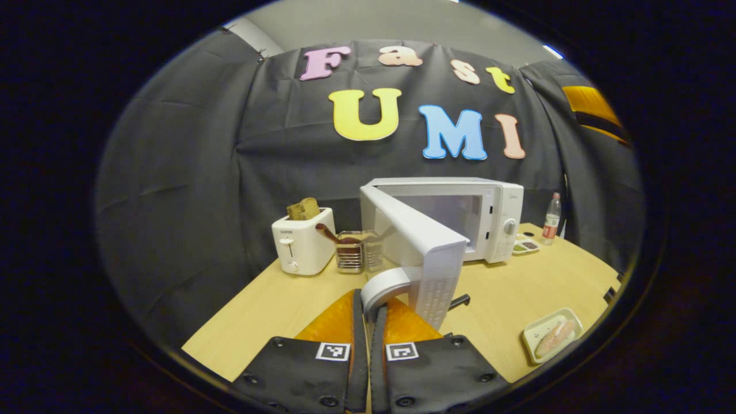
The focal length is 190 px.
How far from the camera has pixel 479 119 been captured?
752 millimetres

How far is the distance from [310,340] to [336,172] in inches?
30.46

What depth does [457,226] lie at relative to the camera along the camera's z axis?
1.833ft

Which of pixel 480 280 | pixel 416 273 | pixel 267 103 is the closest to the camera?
pixel 416 273

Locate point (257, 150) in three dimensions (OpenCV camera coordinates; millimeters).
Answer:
(-525, -320, 717)

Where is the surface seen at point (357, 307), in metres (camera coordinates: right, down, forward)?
(-0.007, 0.076, 0.109)

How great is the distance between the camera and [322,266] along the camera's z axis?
0.496m

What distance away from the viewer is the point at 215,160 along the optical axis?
1.800 ft

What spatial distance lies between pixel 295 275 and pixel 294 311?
0.529 ft

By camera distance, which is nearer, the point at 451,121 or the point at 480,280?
the point at 480,280

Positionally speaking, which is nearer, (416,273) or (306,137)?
(416,273)

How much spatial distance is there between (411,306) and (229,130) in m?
0.975

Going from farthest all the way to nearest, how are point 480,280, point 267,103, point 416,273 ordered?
point 267,103
point 480,280
point 416,273

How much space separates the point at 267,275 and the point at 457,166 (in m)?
0.946

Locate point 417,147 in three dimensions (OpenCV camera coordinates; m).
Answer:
(0.233, -0.331, 0.794)

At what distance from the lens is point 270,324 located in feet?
0.856

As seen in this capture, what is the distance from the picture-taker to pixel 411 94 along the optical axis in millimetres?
745

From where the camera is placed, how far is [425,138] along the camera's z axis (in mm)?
786

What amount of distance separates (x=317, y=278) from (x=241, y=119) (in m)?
0.911

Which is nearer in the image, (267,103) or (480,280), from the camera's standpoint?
(480,280)

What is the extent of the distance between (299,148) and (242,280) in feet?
2.486

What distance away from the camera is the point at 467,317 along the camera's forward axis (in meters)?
0.270

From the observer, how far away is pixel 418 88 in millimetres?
737
